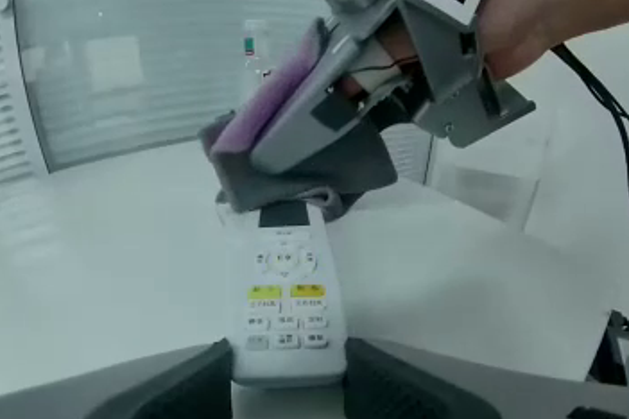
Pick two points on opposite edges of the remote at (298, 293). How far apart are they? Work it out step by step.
Actual size: about 4.6 cm
Edges: (229, 298), (340, 291)
Size in pixels = sqrt((340 - 229)^2 + (298 - 291)^2) = 111 px
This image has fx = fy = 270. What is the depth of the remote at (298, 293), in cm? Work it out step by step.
Depth = focal length * actual size / size in pixels = 270 * 4.6 / 111 = 11.2 cm
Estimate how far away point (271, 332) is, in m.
0.10
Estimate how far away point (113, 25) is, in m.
0.38
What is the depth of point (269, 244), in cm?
12.6
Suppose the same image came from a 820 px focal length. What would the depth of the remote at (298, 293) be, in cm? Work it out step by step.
Depth = focal length * actual size / size in pixels = 820 * 4.6 / 111 = 34.0 cm
